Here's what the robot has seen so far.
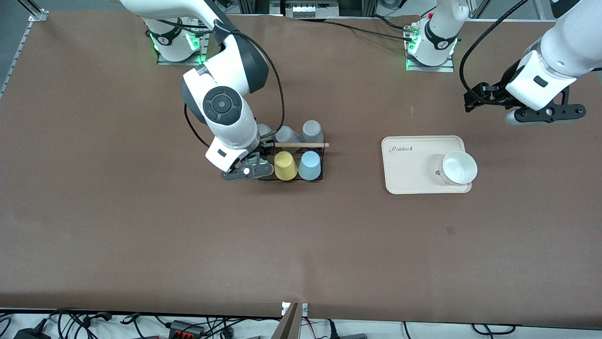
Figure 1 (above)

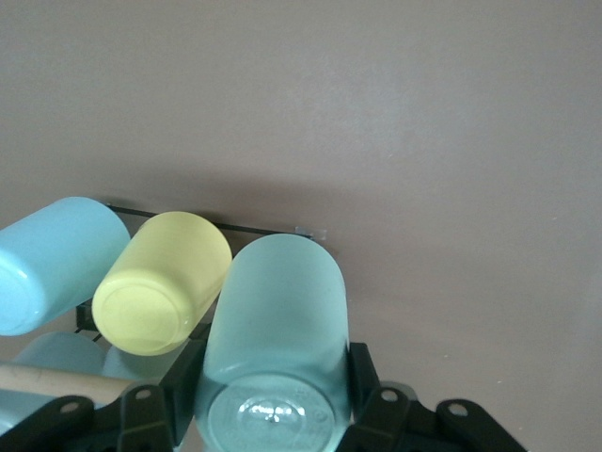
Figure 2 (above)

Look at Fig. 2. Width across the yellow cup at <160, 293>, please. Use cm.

6.2 centimetres

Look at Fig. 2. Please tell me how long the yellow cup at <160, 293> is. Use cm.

9.7 centimetres

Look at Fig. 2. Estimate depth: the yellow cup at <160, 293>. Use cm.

20.1 centimetres

